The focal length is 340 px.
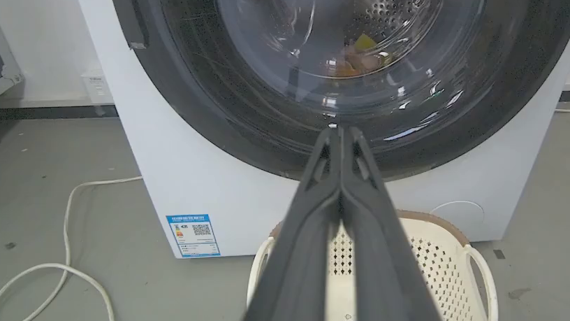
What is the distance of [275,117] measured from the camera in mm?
450

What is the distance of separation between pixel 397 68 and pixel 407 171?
145 mm

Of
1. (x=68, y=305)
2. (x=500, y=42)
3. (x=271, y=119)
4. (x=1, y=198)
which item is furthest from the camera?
(x=1, y=198)

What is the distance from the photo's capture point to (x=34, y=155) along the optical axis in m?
1.060

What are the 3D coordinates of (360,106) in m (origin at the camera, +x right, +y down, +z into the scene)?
(0.104, -0.074, 0.466)

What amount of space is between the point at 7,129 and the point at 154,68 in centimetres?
106.4

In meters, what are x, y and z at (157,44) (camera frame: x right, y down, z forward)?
(-0.140, -0.128, 0.392)

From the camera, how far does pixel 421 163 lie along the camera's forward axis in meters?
0.454

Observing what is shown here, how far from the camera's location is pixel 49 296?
2.285 ft

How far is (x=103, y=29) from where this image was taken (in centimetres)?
40.5

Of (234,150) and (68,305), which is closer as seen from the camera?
(234,150)

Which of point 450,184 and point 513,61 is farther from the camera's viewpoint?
point 450,184

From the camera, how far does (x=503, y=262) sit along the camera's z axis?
61.5 centimetres

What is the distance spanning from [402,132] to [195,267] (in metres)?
0.475

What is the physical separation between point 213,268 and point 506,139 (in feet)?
1.838

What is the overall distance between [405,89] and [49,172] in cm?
94.7

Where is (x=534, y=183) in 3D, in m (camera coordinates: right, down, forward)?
(0.598, 0.063, 0.746)

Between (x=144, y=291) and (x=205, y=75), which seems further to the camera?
(x=144, y=291)

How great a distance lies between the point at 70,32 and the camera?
1.026 meters

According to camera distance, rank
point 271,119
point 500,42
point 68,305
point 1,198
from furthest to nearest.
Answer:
point 1,198 → point 68,305 → point 271,119 → point 500,42

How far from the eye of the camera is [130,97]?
0.464 metres

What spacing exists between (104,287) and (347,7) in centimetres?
64.5

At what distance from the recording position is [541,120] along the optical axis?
0.441 m
